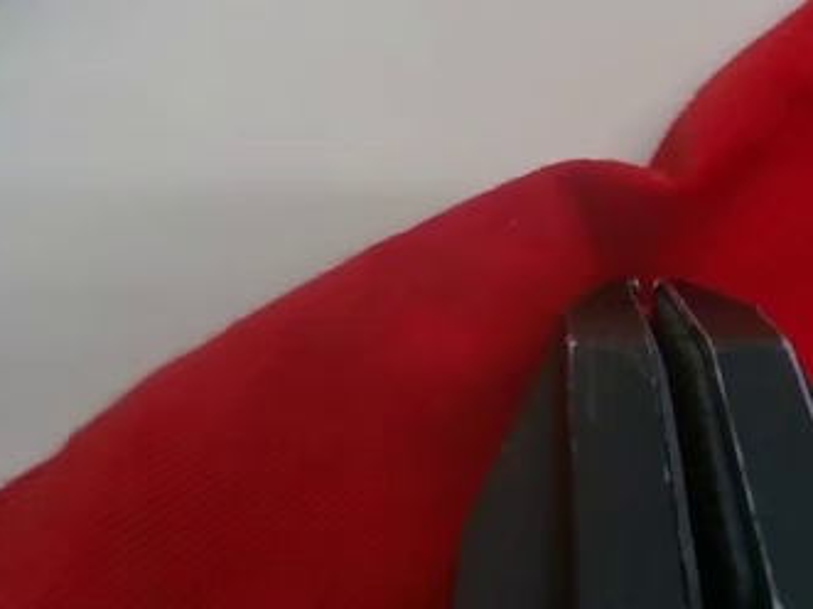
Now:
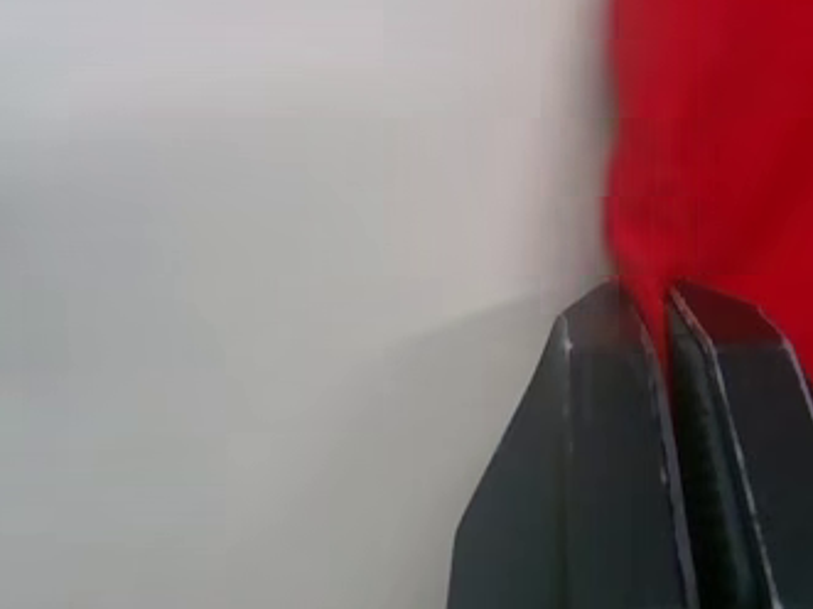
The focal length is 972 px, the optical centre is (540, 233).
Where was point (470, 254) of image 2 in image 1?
[456, 86]
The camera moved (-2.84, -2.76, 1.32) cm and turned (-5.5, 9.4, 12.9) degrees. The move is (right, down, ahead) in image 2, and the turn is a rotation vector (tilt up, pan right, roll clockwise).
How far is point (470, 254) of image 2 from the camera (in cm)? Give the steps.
In image 1: (456, 86)
Lens distortion: small
With the camera's turn undone = (456, 86) rotated by (5.5, -9.4, -12.9) degrees = (246, 26)
Parallax in y = 26 − 254 = -228 px
Pixels from centre = 26 − 233 = -207 px
Depth = (focal length × move down − pixels from centre × move ahead) / parallax = (972 × (-2.76) − (-207) × 1.32) / (-228) = (-2682.72 − (-273.24)) / (-228) = -2409.48 / (-228) = 10.6 cm
